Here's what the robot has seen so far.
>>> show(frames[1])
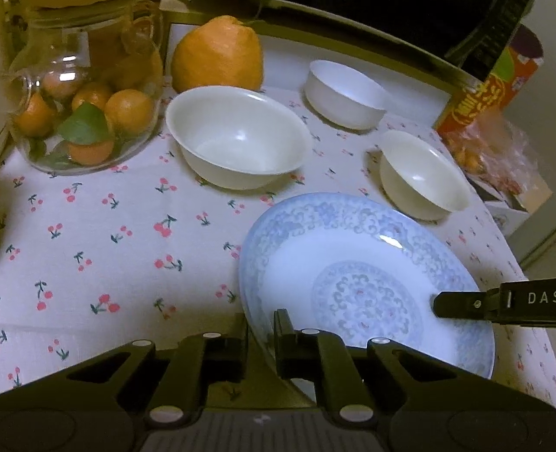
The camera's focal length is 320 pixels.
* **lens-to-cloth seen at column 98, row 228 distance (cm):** 19.0
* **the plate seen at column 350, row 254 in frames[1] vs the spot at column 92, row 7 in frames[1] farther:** plate seen at column 350, row 254 in frames[1]
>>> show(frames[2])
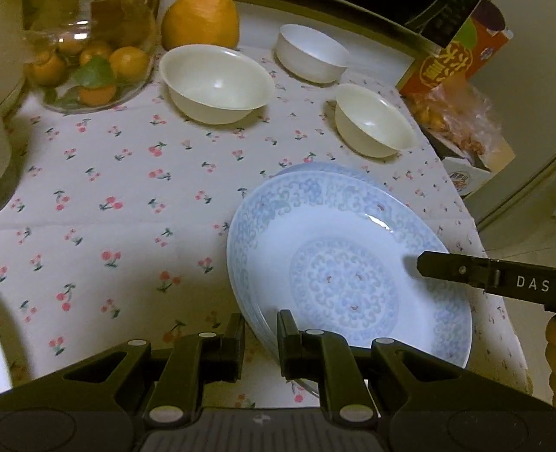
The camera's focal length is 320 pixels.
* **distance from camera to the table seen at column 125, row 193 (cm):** 22.8
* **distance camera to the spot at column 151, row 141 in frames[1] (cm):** 25.4
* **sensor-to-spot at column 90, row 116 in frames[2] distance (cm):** 25.0
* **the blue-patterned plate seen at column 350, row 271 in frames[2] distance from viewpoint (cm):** 21.6
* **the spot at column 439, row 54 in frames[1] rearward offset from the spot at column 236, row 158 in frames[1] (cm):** 8.6
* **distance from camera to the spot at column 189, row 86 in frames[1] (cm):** 29.0
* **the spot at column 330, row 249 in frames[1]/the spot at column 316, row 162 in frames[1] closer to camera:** spot at column 330, row 249 in frames[1]
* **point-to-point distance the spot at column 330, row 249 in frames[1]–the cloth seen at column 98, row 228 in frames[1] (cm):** 15.8
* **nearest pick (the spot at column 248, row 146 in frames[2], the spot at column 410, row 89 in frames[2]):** spot at column 248, row 146 in frames[2]
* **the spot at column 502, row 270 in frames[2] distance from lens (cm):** 14.9
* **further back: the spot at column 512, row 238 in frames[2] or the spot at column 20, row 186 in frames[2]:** spot at column 512, row 238 in frames[2]
